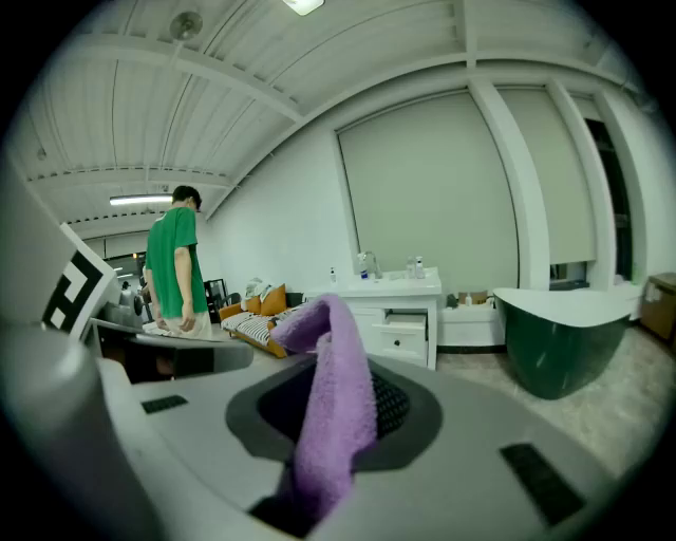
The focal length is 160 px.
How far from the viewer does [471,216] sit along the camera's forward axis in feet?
3.680

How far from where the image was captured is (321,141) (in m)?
1.530

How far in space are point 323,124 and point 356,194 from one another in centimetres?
99.3

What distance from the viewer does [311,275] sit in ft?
6.158

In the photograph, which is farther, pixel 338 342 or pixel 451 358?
pixel 451 358

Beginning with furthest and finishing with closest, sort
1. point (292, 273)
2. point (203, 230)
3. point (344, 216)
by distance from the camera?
point (203, 230), point (292, 273), point (344, 216)

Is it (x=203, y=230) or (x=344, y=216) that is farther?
(x=203, y=230)

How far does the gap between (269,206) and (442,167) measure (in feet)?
7.076

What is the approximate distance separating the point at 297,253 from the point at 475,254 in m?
1.904

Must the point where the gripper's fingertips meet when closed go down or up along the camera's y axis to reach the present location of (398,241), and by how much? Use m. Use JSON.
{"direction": "up", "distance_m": 0.354}

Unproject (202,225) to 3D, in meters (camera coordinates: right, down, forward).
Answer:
(-3.489, -1.190, 3.242)

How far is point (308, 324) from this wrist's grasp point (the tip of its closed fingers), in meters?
0.022

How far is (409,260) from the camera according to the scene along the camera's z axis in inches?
48.43

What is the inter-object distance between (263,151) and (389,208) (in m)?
1.918

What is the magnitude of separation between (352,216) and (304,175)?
0.780m

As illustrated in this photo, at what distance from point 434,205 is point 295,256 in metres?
1.636

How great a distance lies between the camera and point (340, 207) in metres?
1.550

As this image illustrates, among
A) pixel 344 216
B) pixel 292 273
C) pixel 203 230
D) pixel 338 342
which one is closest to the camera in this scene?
pixel 338 342

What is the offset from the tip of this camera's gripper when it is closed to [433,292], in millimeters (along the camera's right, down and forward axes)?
(525, 56, 692)

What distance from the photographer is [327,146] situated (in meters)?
1.503

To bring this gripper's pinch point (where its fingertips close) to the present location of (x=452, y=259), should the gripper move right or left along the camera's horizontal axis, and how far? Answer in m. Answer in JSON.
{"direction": "right", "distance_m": 1.037}

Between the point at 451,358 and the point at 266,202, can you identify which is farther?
the point at 266,202

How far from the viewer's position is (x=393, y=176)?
139.2 cm

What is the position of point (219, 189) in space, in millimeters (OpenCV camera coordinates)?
(-2394, -1648, 2527)

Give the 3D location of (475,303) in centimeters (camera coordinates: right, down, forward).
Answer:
(121.8, 28.2, 115.5)

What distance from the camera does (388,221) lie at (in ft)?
4.940

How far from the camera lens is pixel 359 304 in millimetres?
1084
